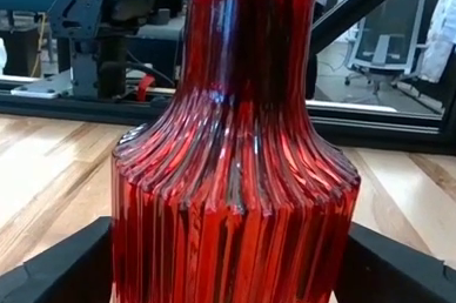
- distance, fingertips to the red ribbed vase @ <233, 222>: 4.1 centimetres
